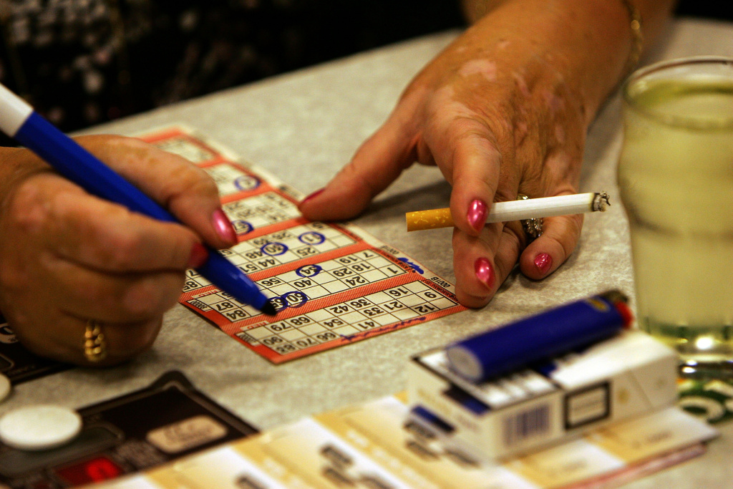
how wide the unlit cigarette at pixel (517, 210) is?
Answer:
0.8 cm
I need the actual distance from the unlit cigarette at pixel (517, 210) to the cigarette pack at pixel (545, 394), not the on-screen one.
Answer:
12.6 cm
how big is the cigarette pack at pixel (545, 394) lengthwise
Answer:
8.5 cm
Please report the distance between the lens and the unlit cigarette at pixel (517, 210).
Answer:
51.2 cm
Measure longest side of the unlit cigarette at pixel (517, 210).
Answer:
8.0 cm
distance camera the bingo card at pixel (301, 268)
Answer:
53.9 cm
